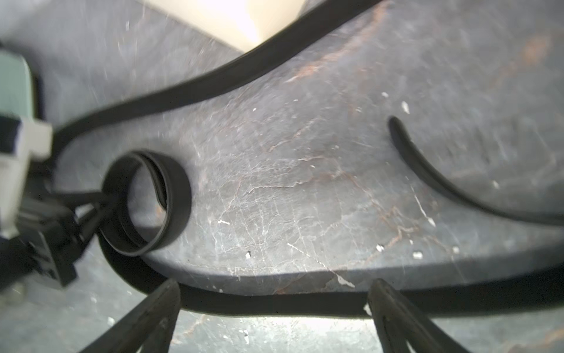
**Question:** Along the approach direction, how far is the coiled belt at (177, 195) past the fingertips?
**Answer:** roughly 0.112 m

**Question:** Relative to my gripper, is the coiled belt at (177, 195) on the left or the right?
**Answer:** left

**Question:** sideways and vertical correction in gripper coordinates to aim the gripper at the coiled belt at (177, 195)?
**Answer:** 0.105 m to the left, then 0.021 m down

